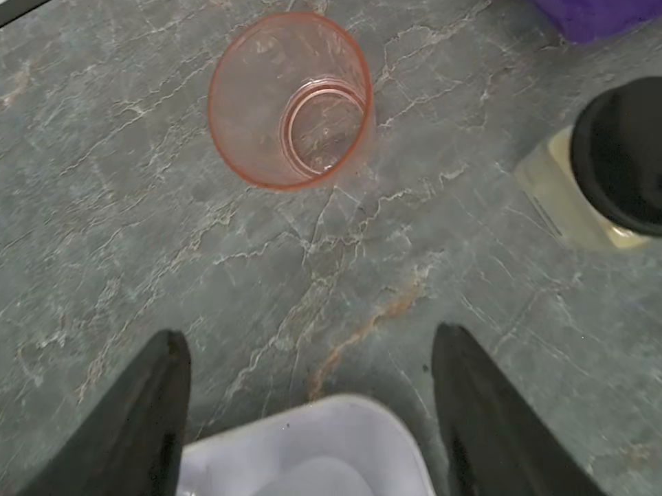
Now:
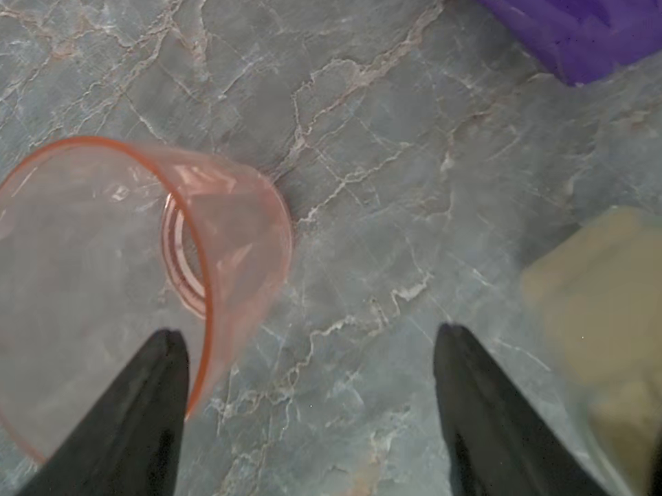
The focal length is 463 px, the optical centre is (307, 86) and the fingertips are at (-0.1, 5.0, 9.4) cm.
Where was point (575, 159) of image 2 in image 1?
[567, 99]
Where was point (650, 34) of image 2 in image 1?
[616, 21]
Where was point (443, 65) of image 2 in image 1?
[487, 36]
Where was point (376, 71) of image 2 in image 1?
[443, 35]
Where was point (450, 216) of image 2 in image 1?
[483, 129]
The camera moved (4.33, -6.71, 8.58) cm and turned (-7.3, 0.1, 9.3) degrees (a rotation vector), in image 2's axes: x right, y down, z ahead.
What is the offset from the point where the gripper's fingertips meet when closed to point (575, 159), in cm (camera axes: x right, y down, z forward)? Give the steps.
In image 1: (567, 99)
Lens distortion: small
Without the rotation = (567, 99) rotated by (7.3, -0.1, -9.3) degrees = (562, -3)
Parallax in y = -3 - 159 = -162 px
Pixels from centre = -3 - 86 = -89 px
Depth = (focal length × move down - pixels from centre × move ahead) / parallax = (463 × (-6.71) - (-89) × 8.58) / (-162) = (-3106.73 - (-763.62)) / (-162) = -2343.11 / (-162) = 14.5 cm
Right of the camera = (x - centre x) × depth / focal length = (575 - 307) × 14.5 / 463 = 8.4 cm
Down from the camera = (y - centre y) × depth / focal length = (159 - 86) × 14.5 / 463 = 2.3 cm
From the fingertips = (right, down, depth) - fingertips = (8.4, 2.3, 14.5) - (-0.1, 5.0, 9.4) = (8.5, -2.7, 5.1) cm
Between the fingers? no
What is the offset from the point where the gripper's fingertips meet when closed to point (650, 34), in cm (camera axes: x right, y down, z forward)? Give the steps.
In image 1: (616, 21)
Lens distortion: small
Without the rotation = (616, 21) rotated by (7.3, -0.1, -9.3) degrees = (605, -92)
Parallax in y = -92 - 34 = -126 px
Pixels from centre = -92 - 86 = -178 px
Depth = (focal length × move down - pixels from centre × move ahead) / parallax = (463 × (-6.71) - (-178) × 8.58) / (-126) = (-3106.73 - (-1527.24)) / (-126) = -1579.49 / (-126) = 12.5 cm
Right of the camera = (x - centre x) × depth / focal length = (650 - 307) × 12.5 / 463 = 9.3 cm
Down from the camera = (y - centre y) × depth / focal length = (34 - 86) × 12.5 / 463 = -1.4 cm
From the fingertips = (right, down, depth) - fingertips = (9.3, -1.4, 12.5) - (-0.1, 5.0, 9.4) = (9.4, -6.4, 3.1) cm
Between the fingers? no
